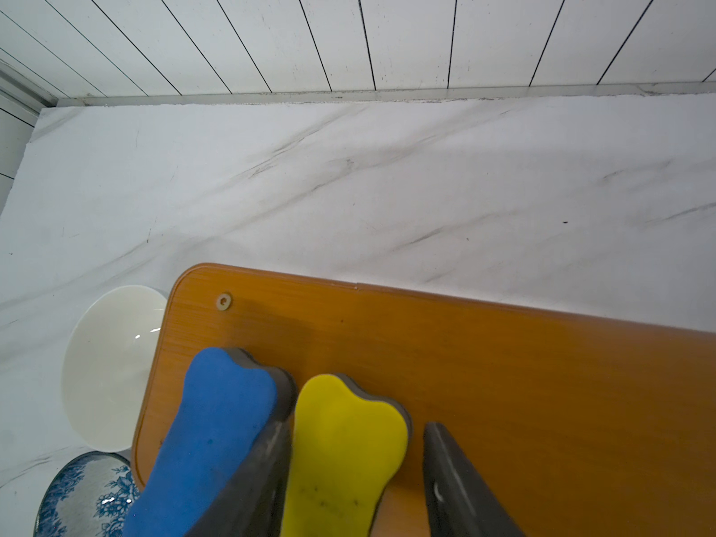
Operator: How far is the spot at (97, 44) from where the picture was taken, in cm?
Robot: 34.8 centimeters
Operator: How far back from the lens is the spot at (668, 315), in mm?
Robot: 221 millimeters
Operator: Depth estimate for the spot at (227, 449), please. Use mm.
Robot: 102 millimeters
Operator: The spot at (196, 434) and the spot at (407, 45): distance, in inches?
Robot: 12.8 inches
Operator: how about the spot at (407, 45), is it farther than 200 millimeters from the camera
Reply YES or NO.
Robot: YES
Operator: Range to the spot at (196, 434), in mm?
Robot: 105 millimeters
